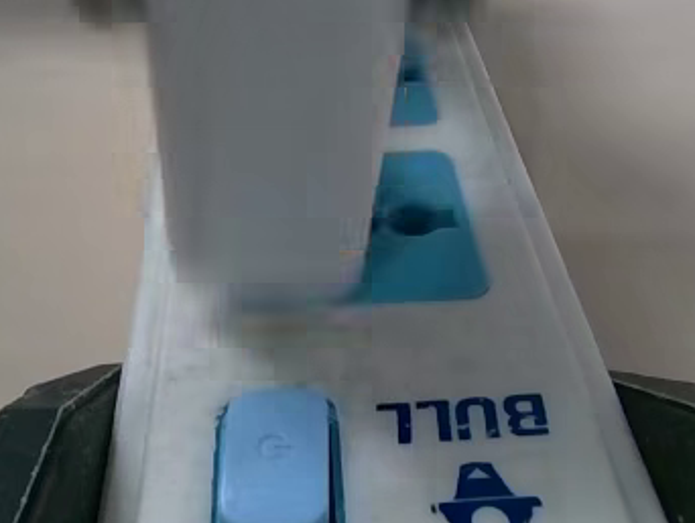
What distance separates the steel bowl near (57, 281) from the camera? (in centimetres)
I can't answer that: there isn't a steel bowl in the photo.
